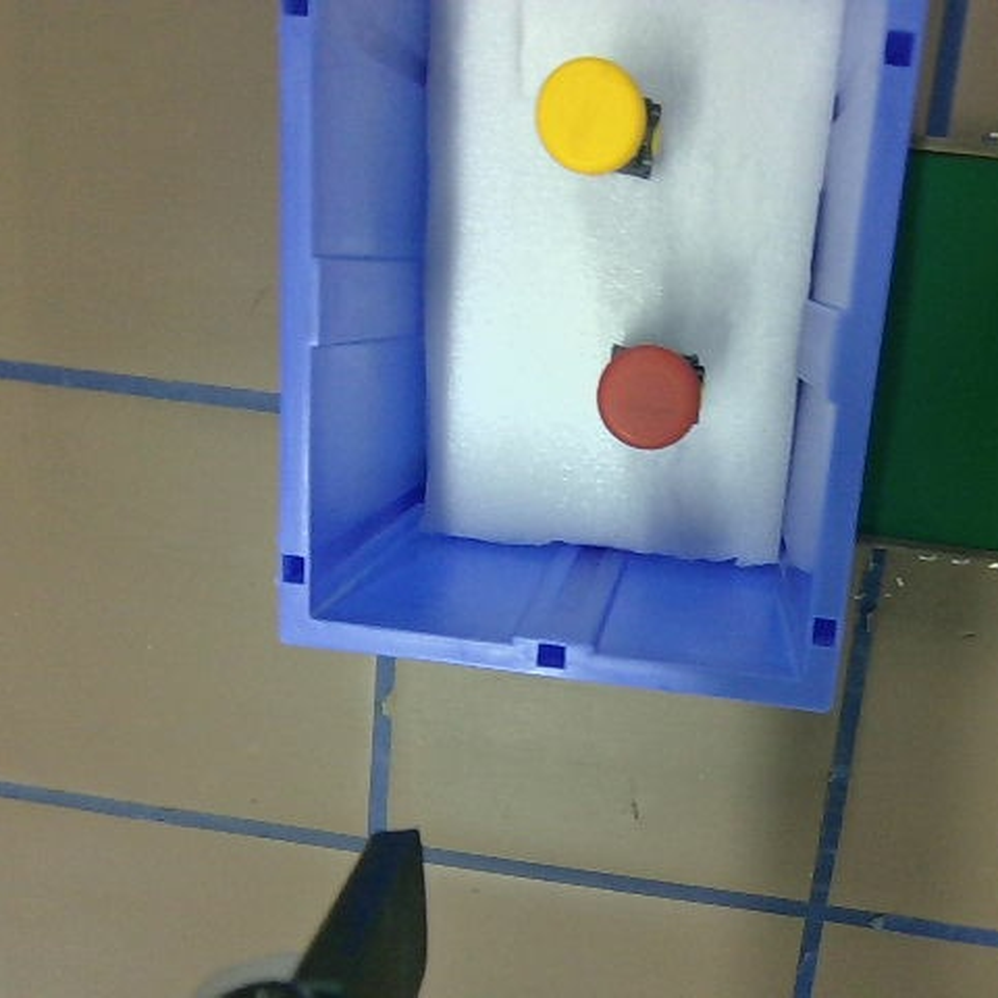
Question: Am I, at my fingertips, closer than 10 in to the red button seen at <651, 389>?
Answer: yes

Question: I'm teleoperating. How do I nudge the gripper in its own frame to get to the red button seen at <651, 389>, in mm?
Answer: 8 mm left, 76 mm up, 194 mm forward

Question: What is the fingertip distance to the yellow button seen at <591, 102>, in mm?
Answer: about 252 mm

